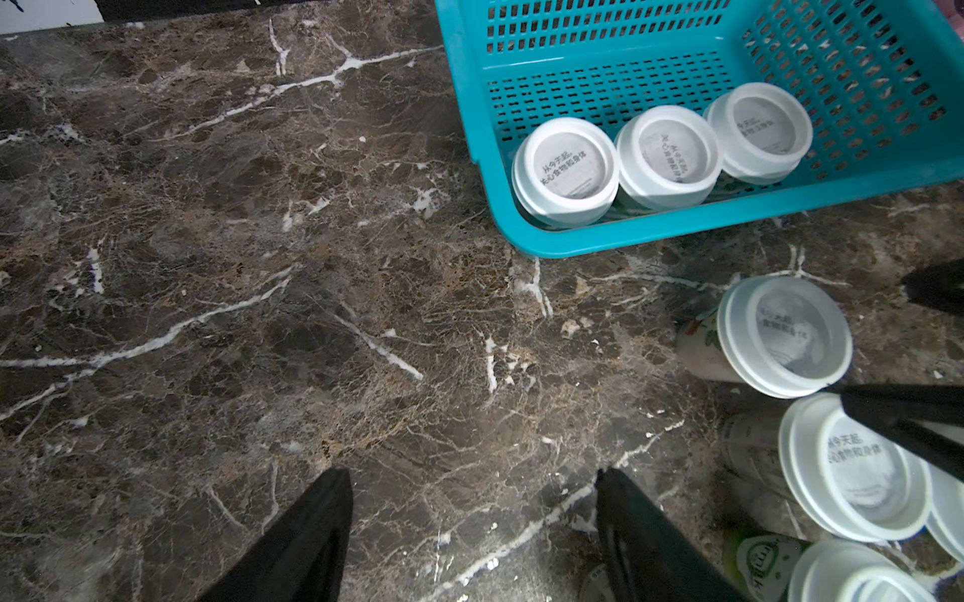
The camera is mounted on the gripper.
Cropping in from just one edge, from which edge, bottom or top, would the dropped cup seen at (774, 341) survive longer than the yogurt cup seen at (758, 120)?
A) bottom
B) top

B)

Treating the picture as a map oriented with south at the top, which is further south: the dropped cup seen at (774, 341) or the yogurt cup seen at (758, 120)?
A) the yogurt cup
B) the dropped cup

A)

